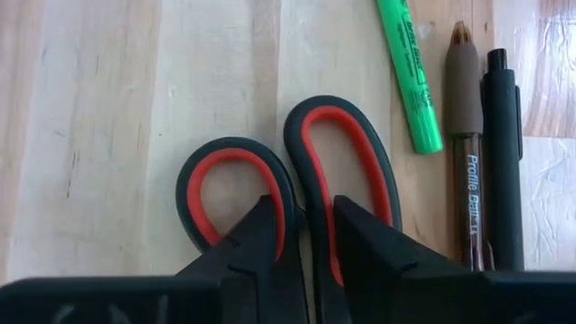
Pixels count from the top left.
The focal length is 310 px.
Input: Tell me the distance from the viewpoint to the point at (245, 171). Report lengths in inches. Round it. Answer in JSON.
Output: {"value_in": 4}
Input: Camera-to-point at (194, 232) range in inches? Round it. Answer in JSON.
Output: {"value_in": 4}
Input: Give the 3D distance separating the point at (396, 146) and the point at (245, 171). Report lengths in inches. Round it. Answer in JSON.
Output: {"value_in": 2}
Input: How far into the scene is the point at (326, 144), counting from the camera in inches? Round it. Answer in JSON.
Output: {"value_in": 4}
